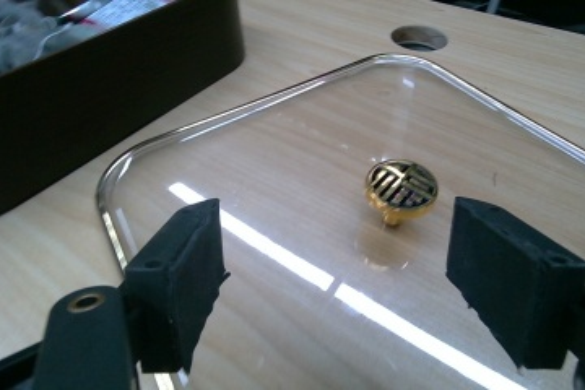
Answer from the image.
Estimate the camera-relative 3D coordinates of the brass knob. Units: cm. Axes: x right, y down, z forward.
Answer:
(4.4, -0.2, 15.9)
